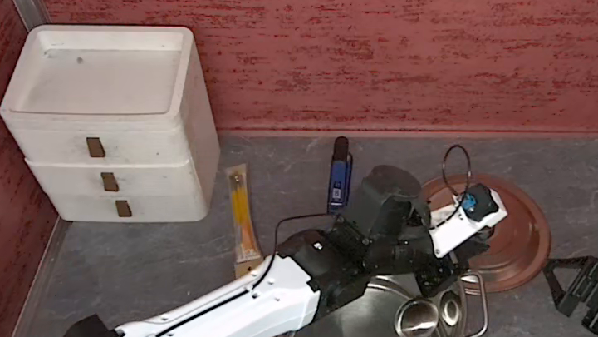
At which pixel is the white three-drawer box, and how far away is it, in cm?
(110, 122), 91.4 cm
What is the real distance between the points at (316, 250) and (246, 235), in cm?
48.2
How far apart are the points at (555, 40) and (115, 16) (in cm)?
79.0
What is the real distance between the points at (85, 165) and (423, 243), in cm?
59.8
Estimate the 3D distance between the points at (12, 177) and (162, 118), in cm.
29.6
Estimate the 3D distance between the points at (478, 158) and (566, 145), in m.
0.190
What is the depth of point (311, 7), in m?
1.042
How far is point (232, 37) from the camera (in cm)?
108.9
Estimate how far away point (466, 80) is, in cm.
116.5
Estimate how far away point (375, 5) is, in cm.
103.8
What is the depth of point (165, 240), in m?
1.067
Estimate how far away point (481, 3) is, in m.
1.031
